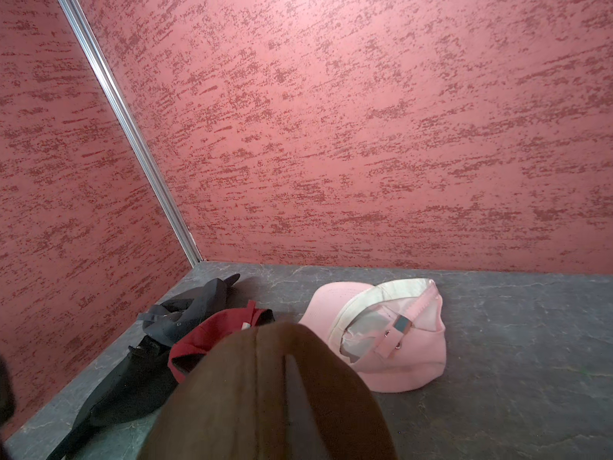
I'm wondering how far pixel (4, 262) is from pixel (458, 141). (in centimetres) 96.1 centimetres
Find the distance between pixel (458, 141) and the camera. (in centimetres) 45.1 centimetres
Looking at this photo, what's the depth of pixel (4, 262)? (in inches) 20.3 inches
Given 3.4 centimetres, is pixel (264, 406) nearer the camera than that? No
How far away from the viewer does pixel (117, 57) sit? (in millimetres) 654 millimetres
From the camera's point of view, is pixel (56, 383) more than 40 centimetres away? Yes
